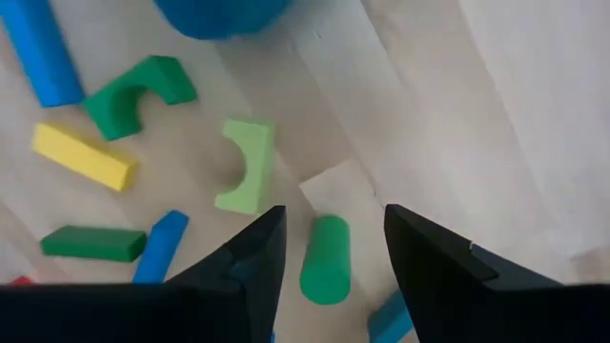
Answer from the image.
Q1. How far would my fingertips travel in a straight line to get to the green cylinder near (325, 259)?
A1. It measures 7.9 centimeters.

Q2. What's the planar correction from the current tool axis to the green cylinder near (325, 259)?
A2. It's 0.1 centimeters right and 5.6 centimeters down.

